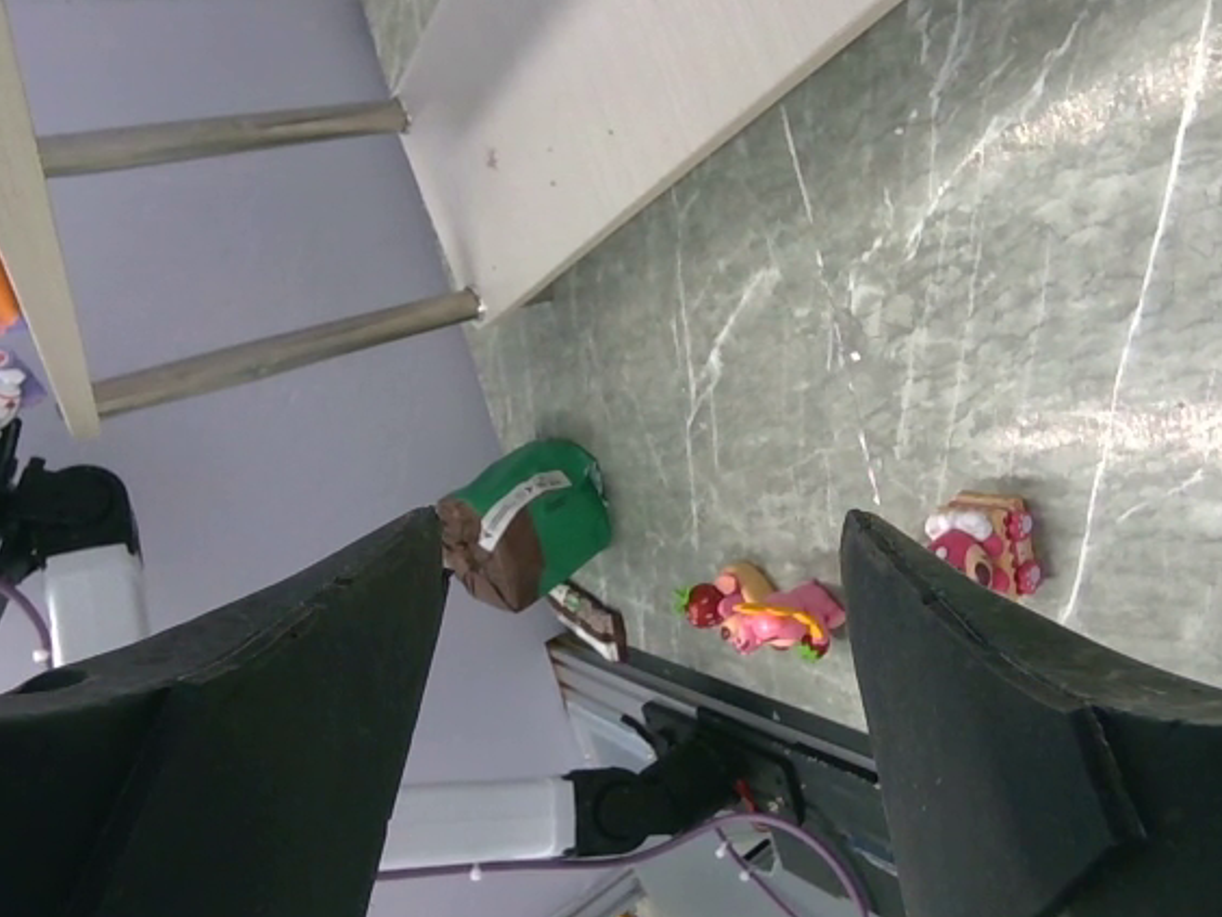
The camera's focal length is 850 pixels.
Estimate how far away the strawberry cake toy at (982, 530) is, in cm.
39.9
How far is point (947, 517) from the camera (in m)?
0.411
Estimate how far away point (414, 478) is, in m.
0.874
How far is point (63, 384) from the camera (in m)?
0.397
